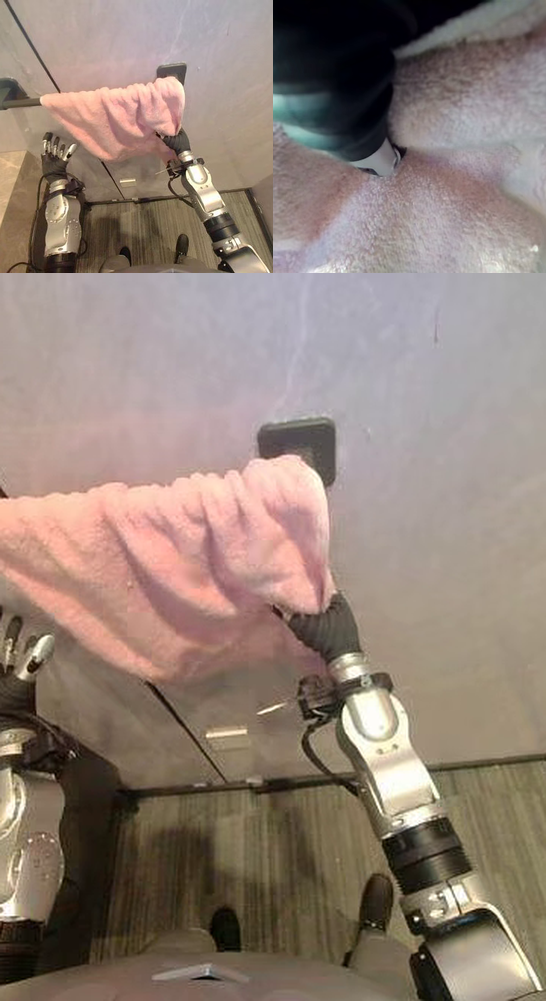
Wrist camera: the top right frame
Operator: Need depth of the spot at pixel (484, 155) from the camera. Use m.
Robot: The depth is 0.106 meters.
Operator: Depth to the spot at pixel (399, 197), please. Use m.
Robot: About 0.093 meters from the camera.
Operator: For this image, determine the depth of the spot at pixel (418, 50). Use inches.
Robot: It's about 2.5 inches away.
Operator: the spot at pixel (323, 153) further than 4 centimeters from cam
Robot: yes
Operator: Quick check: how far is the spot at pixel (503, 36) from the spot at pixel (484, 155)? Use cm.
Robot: Estimated: 6.4 centimeters.
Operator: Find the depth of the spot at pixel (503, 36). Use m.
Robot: Maybe 0.069 meters.
